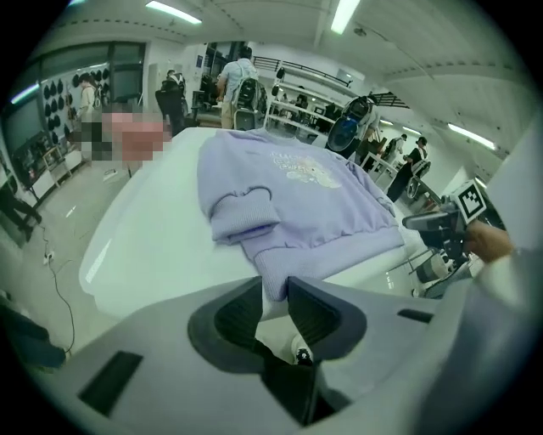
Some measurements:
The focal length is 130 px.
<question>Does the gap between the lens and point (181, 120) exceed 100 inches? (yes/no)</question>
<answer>No.</answer>
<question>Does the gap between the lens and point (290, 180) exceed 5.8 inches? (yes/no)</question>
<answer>Yes.</answer>
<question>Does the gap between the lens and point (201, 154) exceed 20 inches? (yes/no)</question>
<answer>No.</answer>
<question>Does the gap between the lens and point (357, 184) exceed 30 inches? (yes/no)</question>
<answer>No.</answer>
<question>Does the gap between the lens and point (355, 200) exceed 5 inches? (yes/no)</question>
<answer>Yes.</answer>
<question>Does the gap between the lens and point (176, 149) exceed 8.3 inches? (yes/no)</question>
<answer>Yes.</answer>
